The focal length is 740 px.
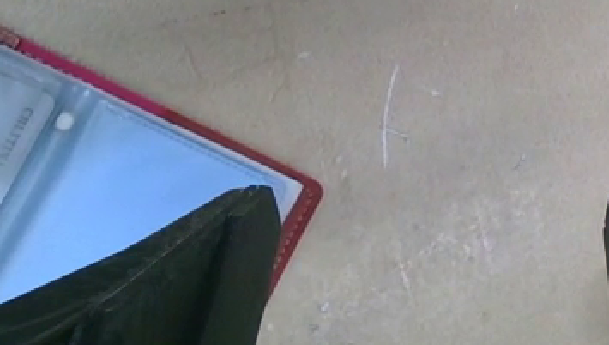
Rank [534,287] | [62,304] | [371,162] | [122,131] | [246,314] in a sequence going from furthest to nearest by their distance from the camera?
[534,287] > [371,162] > [122,131] > [246,314] > [62,304]

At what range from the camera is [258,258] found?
0.145 m

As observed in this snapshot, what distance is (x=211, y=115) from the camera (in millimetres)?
249

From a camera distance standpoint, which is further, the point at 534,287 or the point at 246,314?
the point at 534,287

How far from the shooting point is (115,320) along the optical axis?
91 millimetres

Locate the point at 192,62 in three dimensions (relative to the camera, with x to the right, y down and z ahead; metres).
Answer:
(-0.034, -0.035, 0.245)

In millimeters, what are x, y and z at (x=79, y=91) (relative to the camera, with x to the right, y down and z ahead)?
(-65, -25, 238)

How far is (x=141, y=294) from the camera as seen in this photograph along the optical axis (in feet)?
0.321

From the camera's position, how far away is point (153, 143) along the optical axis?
241 mm

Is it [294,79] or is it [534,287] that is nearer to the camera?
[294,79]

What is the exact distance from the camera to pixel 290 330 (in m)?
0.269

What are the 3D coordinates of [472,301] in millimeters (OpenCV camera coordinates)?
(65, 50, 284)

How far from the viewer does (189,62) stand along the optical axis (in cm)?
24.5

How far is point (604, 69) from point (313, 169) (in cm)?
12.6

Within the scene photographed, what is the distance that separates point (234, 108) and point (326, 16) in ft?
0.142

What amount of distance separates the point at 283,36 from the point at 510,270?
12.6cm

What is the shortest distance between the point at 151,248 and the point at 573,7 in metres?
0.216

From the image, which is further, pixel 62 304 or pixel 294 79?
pixel 294 79

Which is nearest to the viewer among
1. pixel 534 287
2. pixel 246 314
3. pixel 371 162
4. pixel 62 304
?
pixel 62 304

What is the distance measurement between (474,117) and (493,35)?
3.2 centimetres

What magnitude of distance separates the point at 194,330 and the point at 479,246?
0.186 metres

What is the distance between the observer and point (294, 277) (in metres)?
0.265

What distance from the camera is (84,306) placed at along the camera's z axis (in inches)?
3.74
